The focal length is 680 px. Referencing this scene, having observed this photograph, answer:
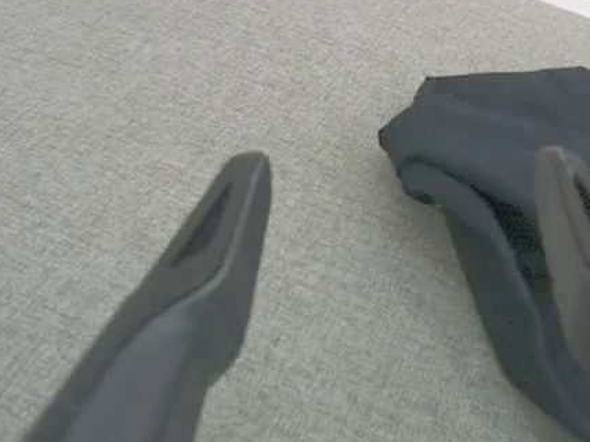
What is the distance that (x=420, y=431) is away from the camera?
0.178 m

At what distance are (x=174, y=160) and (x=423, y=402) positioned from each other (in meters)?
0.116

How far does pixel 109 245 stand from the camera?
0.697ft

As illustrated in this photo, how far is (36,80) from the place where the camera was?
0.264m

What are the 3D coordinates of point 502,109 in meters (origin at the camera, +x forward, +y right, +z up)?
(0.245, 0.077, 0.041)

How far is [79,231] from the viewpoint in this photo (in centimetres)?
21.6

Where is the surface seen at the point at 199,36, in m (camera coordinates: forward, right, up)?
(0.297, -0.042, 0.081)

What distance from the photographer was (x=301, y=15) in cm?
31.4

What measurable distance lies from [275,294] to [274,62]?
0.122 meters

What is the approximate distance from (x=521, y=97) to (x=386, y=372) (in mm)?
123

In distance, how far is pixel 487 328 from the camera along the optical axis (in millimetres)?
199

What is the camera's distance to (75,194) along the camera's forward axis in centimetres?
22.6

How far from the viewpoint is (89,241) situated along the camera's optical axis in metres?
0.214

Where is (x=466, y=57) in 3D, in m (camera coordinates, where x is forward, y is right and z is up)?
(0.298, 0.078, 0.075)

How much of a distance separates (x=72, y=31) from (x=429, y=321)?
195 mm

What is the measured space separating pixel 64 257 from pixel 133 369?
0.140 meters

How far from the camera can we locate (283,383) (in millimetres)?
185
